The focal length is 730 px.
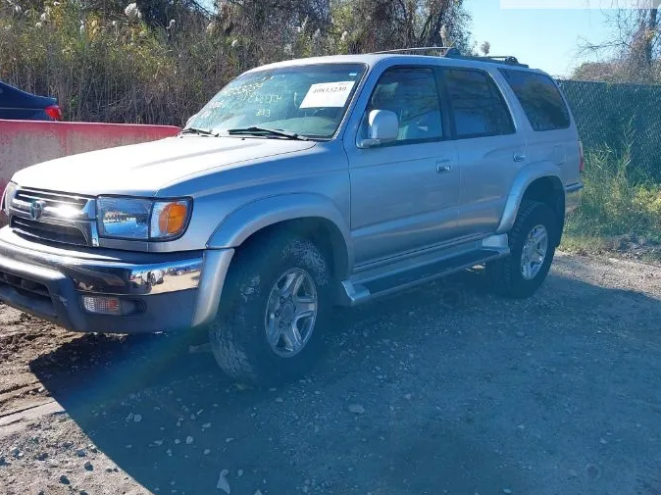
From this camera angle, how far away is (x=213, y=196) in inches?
147

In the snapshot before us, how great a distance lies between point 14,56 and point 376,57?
28.4ft

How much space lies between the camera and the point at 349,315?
551cm

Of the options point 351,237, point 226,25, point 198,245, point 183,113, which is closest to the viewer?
point 198,245

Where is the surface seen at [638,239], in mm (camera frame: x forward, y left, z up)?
(9182, -3822, 95)

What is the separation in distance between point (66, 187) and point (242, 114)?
1.54 meters

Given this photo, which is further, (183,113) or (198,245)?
(183,113)

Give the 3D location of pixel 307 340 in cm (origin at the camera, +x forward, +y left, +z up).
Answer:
(427, 14, -55)

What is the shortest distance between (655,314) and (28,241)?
495 cm

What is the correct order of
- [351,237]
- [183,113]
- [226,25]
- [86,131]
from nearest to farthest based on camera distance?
[351,237] < [86,131] < [183,113] < [226,25]

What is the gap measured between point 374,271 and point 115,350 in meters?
1.74

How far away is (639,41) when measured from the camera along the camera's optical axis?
19.6 meters

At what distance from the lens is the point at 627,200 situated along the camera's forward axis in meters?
10.2

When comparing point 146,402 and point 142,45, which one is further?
point 142,45

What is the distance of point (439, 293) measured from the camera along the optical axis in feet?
20.5

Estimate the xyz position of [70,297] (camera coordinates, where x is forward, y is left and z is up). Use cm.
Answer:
(358, 128, -25)

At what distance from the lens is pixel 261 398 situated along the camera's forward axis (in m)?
4.08

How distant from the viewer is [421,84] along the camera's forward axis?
5.29 metres

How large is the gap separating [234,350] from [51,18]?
11802 mm

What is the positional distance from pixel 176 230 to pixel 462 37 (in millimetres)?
19241

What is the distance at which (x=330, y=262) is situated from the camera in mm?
4477

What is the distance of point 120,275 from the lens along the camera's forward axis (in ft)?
11.5
